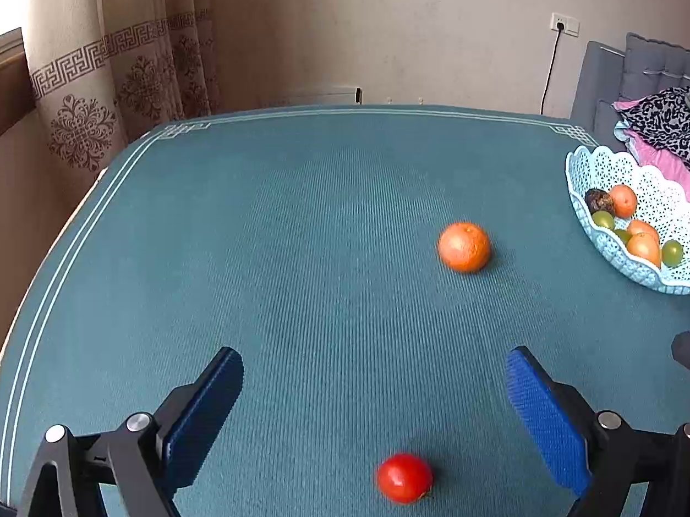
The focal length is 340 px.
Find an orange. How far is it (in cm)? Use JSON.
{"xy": [464, 248], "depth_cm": 24.2}
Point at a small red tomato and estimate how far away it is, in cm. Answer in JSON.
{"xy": [403, 476], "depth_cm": 14.0}
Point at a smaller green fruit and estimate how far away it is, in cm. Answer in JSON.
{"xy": [602, 218], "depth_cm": 27.8}
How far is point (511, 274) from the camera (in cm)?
26.2
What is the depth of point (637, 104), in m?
1.13
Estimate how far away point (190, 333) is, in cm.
20.6
